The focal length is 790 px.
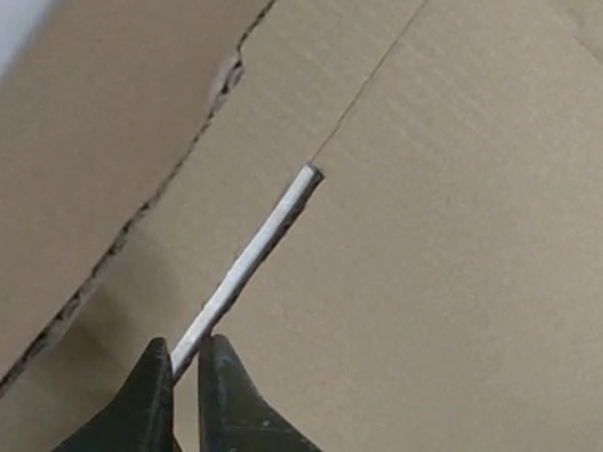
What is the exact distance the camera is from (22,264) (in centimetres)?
15.9

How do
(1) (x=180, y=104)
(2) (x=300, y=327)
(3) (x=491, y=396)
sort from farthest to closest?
(3) (x=491, y=396), (2) (x=300, y=327), (1) (x=180, y=104)

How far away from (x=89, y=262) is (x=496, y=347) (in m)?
0.10

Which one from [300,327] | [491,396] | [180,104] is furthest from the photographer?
[491,396]

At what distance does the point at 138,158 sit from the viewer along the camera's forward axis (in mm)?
164

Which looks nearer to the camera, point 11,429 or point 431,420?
point 11,429

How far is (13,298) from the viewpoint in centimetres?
16.0

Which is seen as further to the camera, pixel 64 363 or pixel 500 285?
pixel 500 285

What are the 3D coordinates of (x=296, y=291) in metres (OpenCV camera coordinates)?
(-0.002, 0.015, 0.183)

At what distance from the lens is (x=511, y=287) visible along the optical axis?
20.3 centimetres

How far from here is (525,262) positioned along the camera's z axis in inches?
7.98

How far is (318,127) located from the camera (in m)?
0.18

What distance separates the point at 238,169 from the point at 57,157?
0.04 m

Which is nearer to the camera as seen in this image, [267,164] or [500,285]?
[267,164]

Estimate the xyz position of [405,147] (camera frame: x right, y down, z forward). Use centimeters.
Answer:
(2.3, -1.8, 18.5)

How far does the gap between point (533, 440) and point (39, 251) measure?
13.8 cm

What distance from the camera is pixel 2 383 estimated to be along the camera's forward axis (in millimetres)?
164

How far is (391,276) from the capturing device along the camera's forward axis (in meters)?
0.19

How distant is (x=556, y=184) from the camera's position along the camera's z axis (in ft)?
0.66

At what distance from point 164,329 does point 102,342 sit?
0.01 m

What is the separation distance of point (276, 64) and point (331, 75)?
13mm

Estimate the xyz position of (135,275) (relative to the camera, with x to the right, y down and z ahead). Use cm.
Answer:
(-3.7, 1.1, 16.8)
